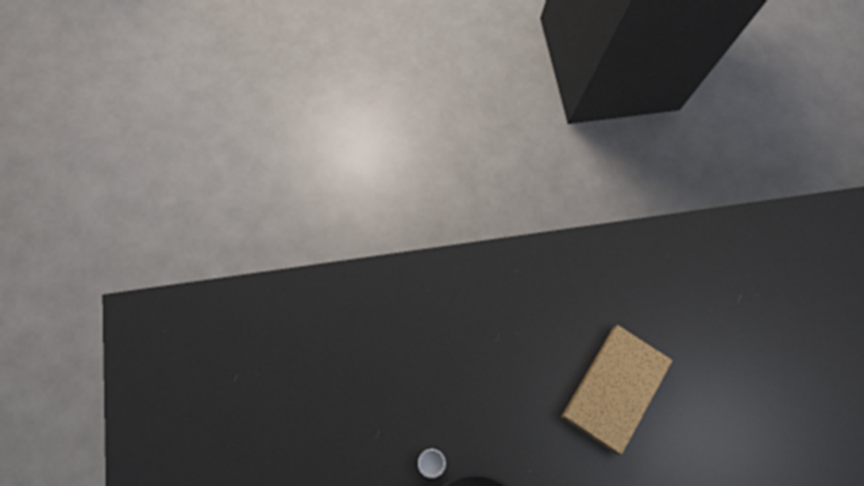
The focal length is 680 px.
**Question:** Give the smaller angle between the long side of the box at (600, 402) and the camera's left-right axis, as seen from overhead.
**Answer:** Approx. 56 degrees.

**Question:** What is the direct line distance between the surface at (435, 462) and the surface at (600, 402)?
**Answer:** Approx. 0.228 m.

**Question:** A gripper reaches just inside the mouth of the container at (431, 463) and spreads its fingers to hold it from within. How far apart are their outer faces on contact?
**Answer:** Approx. 0.030 m.

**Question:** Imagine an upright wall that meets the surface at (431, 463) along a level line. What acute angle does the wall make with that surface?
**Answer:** Approx. 90 degrees.

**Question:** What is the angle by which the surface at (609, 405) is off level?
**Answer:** Approx. 0 degrees.

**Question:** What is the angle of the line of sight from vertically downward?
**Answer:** Approx. 19 degrees.

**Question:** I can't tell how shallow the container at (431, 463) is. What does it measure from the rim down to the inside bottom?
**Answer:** Approx. 0.010 m.

